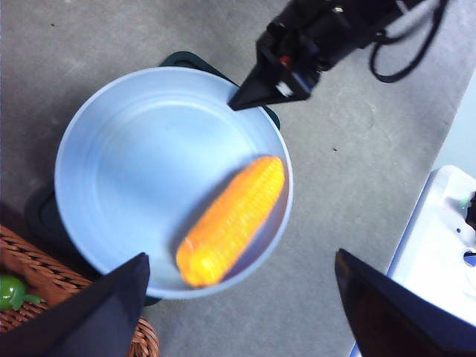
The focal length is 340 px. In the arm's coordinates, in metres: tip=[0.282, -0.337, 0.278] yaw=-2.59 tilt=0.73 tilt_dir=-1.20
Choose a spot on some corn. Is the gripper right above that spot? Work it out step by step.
Corn: pixel (231, 221)
Where the gripper would land: (211, 286)
Gap right in the image ≈ 0.016 m
Gap up in the image ≈ 0.056 m
Image right, in the arm's axes = (cos(yaw), sin(yaw)) = (cos(-2.59), sin(-2.59)) = (-0.852, -0.524)
Image up, in the arm's axes = (-sin(yaw), cos(yaw)) = (0.524, -0.852)
Move = gap right · image right + gap up · image up = 0.016 · (-0.852, -0.524) + 0.056 · (0.524, -0.852) = (0.016, -0.056) m
Target = tip + move = (0.282, -0.337) + (0.016, -0.056) = (0.298, -0.393) m
Length of the move = √(0.016² + (-0.056)²) = 0.058 m
Lined up (within 0.02 m)? 0.058 ≥ 0.02, so no
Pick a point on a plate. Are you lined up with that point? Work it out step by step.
Plate: pixel (141, 171)
Where the gripper would land: (211, 286)
Gap right in the image ≈ -0.071 m
Gap up in the image ≈ 0.111 m
Image right, in the arm's axes = (cos(yaw), sin(yaw)) = (cos(-2.59), sin(-2.59)) = (-0.852, -0.524)
Image up, in the arm's axes = (-sin(yaw), cos(yaw)) = (0.524, -0.852)
Move = gap right · image right + gap up · image up = -0.071 · (-0.852, -0.524) + 0.111 · (0.524, -0.852) = (0.119, -0.057) m
Target = tip + move = (0.282, -0.337) + (0.119, -0.057) = (0.401, -0.394) m
Length of the move = √(0.119² + (-0.057)²) = 0.132 m
Lined up (within 0.02 m)? 0.132 ≥ 0.02, so no
